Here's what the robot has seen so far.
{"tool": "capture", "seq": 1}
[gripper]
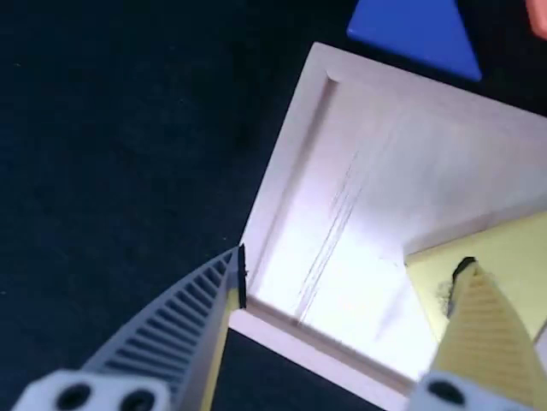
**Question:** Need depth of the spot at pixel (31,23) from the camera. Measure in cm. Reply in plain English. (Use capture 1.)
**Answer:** The camera is 18.3 centimeters from the spot at pixel (31,23).

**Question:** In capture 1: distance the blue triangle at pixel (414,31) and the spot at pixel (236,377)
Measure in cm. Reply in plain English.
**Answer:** That's roughly 15.8 centimeters.

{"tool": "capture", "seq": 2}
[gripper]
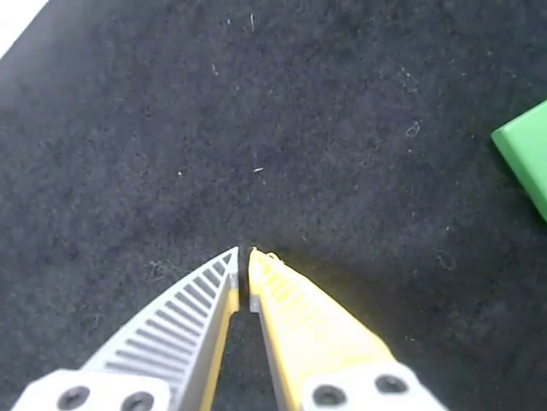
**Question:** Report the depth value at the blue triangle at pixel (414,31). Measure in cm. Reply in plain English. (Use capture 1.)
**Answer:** 13.0 centimeters.

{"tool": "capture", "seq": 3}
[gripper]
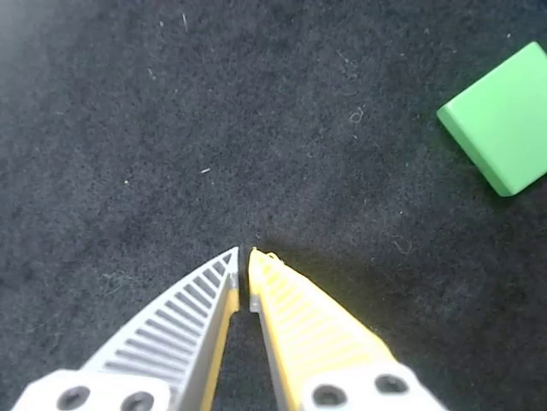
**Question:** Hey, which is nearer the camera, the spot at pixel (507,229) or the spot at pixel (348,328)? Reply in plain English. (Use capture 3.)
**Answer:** The spot at pixel (348,328) is closer to the camera.

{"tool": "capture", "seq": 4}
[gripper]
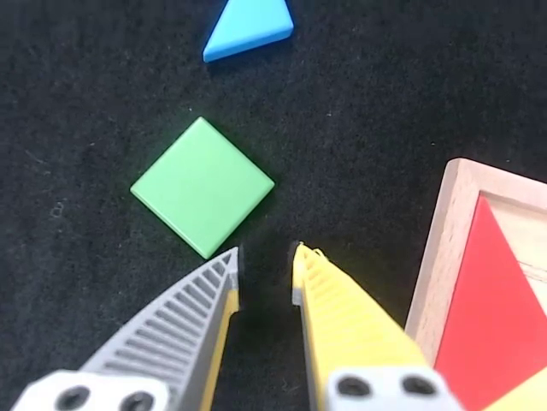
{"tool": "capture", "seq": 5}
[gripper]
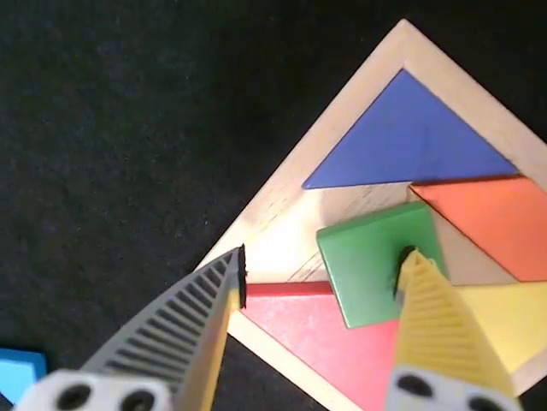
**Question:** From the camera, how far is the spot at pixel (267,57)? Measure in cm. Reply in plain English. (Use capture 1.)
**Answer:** About 15.1 centimeters from the camera.

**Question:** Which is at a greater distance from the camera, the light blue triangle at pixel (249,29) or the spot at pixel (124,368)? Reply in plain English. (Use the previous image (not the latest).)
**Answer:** The more distant is the light blue triangle at pixel (249,29).

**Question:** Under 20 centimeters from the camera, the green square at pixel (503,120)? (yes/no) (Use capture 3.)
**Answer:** Yes.

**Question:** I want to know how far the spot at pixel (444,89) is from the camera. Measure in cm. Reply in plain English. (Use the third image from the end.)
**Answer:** Around 12.9 centimeters.

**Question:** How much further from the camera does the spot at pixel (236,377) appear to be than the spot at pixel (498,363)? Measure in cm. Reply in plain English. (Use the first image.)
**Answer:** About 9.5 centimeters.

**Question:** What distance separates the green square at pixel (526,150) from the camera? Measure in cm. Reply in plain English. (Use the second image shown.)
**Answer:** Looks like 12.2 centimeters.

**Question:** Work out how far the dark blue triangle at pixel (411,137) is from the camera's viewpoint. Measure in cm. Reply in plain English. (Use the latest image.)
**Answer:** Roughly 12.2 centimeters from the viewpoint.

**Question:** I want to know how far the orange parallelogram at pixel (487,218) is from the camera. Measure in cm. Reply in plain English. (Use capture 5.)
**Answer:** Maybe 12.5 centimeters.

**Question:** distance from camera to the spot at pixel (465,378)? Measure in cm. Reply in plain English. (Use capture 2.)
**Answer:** Approximately 13.2 centimeters.

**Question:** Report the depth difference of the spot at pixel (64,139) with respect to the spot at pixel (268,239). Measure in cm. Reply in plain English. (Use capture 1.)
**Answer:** The spot at pixel (64,139) is 2.6 centimeters farther back.

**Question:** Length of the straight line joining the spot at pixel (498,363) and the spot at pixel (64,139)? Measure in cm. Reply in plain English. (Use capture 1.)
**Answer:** Close to 19.0 centimeters.

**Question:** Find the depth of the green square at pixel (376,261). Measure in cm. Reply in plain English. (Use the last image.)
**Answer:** 12.7 centimeters from the camera.

